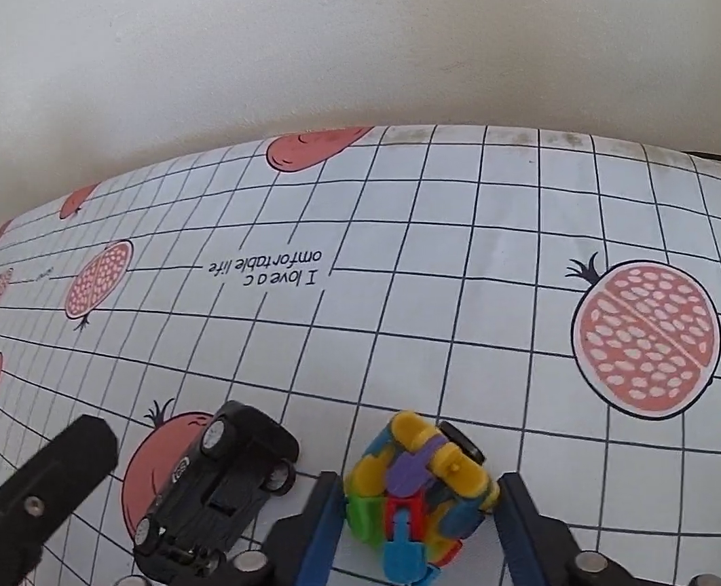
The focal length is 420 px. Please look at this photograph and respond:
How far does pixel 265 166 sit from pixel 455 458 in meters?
0.22

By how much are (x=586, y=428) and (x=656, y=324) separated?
0.05 meters

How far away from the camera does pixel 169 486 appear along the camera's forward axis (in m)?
0.12

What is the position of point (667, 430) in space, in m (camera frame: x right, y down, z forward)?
(0.103, 0.042, 0.107)

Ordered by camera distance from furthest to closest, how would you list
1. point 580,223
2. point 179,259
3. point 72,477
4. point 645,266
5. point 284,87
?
point 284,87
point 179,259
point 580,223
point 645,266
point 72,477

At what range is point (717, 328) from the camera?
120 mm

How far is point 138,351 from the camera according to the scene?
0.20 meters

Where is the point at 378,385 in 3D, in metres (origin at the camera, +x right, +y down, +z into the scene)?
(0.006, 0.033, 0.149)

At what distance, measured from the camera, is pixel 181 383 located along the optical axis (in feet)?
0.59

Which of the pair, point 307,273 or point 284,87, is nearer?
point 307,273

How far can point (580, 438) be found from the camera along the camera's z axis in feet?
0.38

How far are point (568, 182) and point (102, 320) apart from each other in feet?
0.90

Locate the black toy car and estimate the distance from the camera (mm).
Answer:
[218, 491], 115 mm

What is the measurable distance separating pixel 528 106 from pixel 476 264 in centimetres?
17.3

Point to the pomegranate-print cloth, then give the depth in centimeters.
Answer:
[476, 302], 15.7 centimeters

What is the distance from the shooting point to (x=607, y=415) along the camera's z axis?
4.63 inches

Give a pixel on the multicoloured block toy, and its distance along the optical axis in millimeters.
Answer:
[419,498], 94 millimeters

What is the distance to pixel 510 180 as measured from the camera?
0.19m

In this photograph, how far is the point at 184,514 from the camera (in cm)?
11.0

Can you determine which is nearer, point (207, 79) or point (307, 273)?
point (307, 273)
